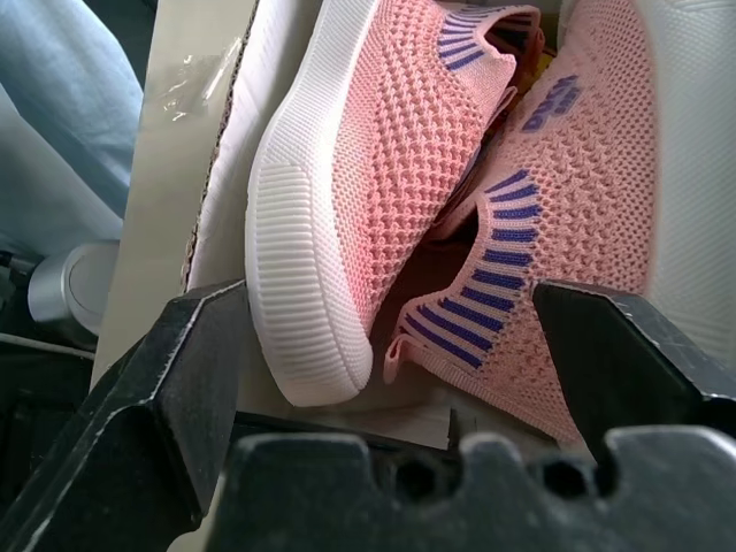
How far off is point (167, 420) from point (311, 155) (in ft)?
0.211

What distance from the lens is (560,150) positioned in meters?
0.115

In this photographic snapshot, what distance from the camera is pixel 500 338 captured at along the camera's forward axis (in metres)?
0.111

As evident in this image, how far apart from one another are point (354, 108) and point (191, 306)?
0.218ft

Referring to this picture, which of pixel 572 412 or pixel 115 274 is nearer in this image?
pixel 572 412

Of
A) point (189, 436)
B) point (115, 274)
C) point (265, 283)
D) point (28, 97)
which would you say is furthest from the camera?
point (28, 97)

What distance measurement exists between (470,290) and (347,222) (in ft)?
0.120

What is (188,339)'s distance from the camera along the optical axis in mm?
67

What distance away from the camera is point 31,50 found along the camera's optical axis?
0.469 meters

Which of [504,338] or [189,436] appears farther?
[504,338]

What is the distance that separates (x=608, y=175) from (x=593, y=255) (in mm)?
19

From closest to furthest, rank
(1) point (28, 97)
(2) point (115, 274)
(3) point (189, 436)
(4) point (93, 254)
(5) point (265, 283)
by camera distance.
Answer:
(3) point (189, 436), (5) point (265, 283), (2) point (115, 274), (4) point (93, 254), (1) point (28, 97)

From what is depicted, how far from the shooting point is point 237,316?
0.084m

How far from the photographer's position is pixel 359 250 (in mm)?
107

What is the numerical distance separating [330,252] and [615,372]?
57 millimetres

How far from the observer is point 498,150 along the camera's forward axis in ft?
0.434

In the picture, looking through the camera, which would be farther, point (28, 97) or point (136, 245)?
point (28, 97)

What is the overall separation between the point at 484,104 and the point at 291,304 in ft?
0.251

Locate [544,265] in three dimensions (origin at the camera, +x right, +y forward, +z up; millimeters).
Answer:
(43, 107, 2)

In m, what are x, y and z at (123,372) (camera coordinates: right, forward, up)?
(-0.033, 0.062, -0.013)

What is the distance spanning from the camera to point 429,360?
12.5 cm

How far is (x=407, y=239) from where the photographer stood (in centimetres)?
11.3

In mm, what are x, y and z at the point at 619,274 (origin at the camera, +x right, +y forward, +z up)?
(56, 98, 0)
